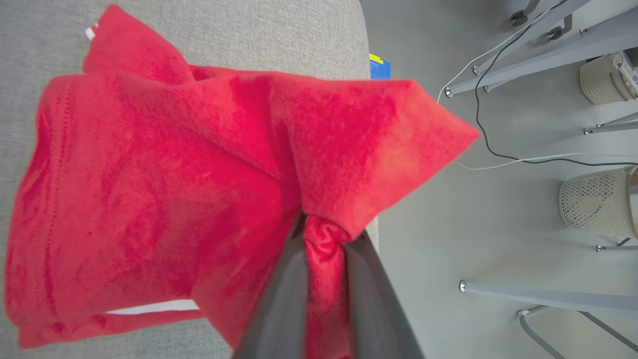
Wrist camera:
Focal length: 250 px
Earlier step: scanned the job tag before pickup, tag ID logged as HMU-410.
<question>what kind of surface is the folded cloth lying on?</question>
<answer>Grey woven fabric, like a seat cushion</answer>
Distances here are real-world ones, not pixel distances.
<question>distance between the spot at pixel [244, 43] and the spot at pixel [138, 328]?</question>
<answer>21.7 cm</answer>
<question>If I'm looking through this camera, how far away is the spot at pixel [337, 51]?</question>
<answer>25.3 cm</answer>
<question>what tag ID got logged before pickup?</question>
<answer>HMU-410</answer>
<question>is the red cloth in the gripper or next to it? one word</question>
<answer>In</answer>
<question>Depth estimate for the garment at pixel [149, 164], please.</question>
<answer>12.7 cm</answer>
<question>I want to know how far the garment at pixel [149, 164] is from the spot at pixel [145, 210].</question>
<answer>2.5 cm</answer>
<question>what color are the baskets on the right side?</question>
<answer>The baskets are off-white.</answer>
